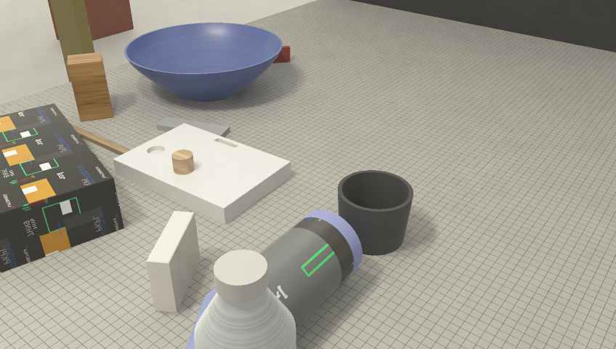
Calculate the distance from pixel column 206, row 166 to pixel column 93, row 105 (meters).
0.259
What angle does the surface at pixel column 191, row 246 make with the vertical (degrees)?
0
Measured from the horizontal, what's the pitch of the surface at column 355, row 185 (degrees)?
86
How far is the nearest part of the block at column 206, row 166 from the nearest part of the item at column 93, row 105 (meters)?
0.135
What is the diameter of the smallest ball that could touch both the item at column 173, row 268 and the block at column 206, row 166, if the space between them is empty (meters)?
0.062
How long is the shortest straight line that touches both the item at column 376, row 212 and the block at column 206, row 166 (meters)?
0.105
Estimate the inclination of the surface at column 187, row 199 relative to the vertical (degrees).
0
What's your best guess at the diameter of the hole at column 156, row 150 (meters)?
0.023
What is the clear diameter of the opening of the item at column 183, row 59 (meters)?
0.244
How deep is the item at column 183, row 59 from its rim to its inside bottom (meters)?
0.070
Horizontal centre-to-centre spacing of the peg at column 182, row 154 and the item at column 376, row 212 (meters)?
0.240
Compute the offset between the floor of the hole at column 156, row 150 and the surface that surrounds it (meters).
0.007
